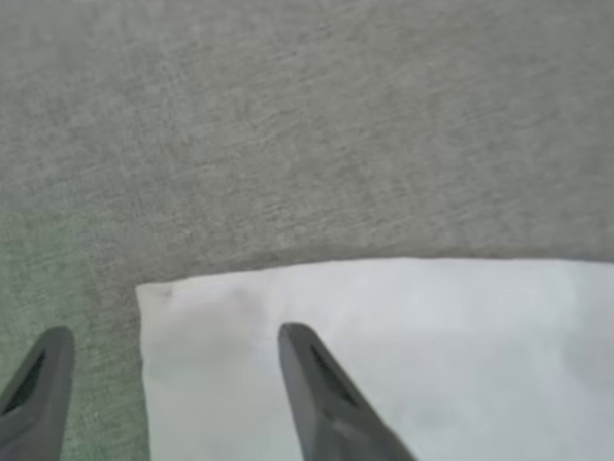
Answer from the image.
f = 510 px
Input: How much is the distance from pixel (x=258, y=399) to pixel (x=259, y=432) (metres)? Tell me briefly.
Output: The real-world distance between pixel (x=258, y=399) and pixel (x=259, y=432) is approximately 0.008 m.
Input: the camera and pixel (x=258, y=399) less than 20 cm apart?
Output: Yes.
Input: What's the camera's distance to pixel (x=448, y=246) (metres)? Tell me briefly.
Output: Pixel (x=448, y=246) sits 0.162 m from the camera.
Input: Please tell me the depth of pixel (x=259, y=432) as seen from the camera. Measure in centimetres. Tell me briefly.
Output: The distance from the camera to pixel (x=259, y=432) is 13.5 cm.
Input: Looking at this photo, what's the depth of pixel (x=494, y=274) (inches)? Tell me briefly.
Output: The z-distance from the camera to pixel (x=494, y=274) is 6.4 in.
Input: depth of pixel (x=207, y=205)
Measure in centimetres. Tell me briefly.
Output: In camera coordinates, pixel (x=207, y=205) has a depth of 15.0 cm.
